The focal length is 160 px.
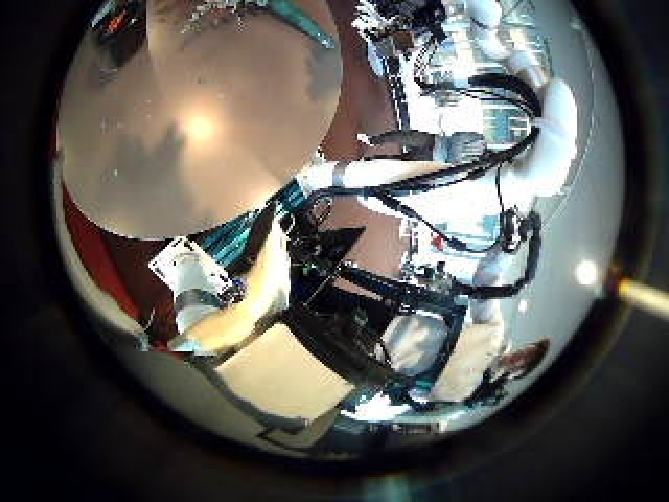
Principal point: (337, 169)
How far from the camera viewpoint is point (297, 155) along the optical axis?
0.388 meters

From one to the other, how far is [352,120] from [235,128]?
1743mm

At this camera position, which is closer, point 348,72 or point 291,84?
point 291,84

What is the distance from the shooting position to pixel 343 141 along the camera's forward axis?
1.770 meters

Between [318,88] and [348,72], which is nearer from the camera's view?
[318,88]

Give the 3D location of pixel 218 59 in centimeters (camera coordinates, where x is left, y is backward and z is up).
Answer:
(23.3, -21.9, 21.7)

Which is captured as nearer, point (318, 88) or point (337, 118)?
point (318, 88)

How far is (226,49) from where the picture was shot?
0.226 metres

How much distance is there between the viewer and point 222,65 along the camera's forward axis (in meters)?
0.229

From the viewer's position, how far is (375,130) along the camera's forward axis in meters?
2.345

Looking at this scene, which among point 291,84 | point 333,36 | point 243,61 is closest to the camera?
point 243,61

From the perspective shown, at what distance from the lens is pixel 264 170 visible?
32.4 centimetres

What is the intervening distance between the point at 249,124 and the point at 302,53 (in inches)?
10.16

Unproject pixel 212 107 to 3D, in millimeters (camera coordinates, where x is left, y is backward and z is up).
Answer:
(230, -230, 115)

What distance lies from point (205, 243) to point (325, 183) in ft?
1.118

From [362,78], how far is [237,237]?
7.723 feet

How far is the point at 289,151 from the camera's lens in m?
0.370

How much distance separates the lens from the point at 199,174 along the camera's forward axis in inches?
8.80

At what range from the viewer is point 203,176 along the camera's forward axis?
0.229 m

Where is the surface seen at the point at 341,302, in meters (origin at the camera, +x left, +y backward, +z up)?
(-0.021, -0.591, -0.607)

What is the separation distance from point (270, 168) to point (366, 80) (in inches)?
91.77

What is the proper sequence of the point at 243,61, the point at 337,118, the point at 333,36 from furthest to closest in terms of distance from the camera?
the point at 337,118, the point at 333,36, the point at 243,61

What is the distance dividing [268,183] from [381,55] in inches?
13.93
